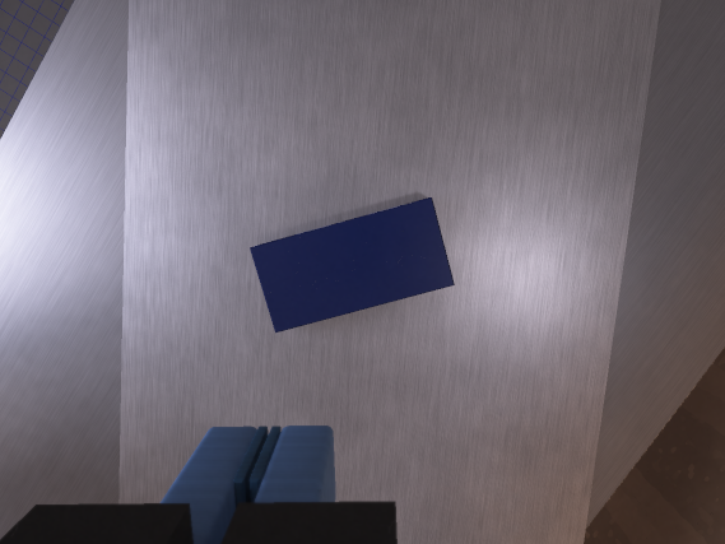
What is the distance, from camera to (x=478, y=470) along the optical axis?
1.323 ft

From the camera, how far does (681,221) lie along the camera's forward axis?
377 mm

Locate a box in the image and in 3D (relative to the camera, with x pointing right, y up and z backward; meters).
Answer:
(353, 265), at (-0.006, 0.004, -0.361)

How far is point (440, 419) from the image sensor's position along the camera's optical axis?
0.399 metres

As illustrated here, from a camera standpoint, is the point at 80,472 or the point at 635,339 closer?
the point at 635,339

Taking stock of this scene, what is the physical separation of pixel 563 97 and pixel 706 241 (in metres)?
0.140

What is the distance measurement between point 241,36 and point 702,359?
15.34 inches

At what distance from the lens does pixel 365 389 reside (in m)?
0.398

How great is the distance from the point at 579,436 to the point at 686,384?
3.30 inches

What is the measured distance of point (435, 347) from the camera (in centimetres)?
39.3

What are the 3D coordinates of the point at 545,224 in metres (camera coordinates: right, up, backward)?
(0.126, 0.032, -0.380)

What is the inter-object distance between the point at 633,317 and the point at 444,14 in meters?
0.245

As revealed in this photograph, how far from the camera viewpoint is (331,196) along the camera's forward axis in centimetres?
38.2

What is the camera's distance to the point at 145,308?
396mm

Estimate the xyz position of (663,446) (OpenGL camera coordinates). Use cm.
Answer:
(42.1, -24.5, -76.8)

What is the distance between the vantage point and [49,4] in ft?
4.167
